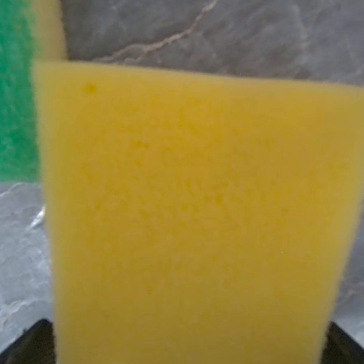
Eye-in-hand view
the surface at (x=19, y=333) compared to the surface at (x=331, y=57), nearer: the surface at (x=331, y=57)
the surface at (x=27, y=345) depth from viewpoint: 8.1 centimeters
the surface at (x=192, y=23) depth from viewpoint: 7.6 centimeters
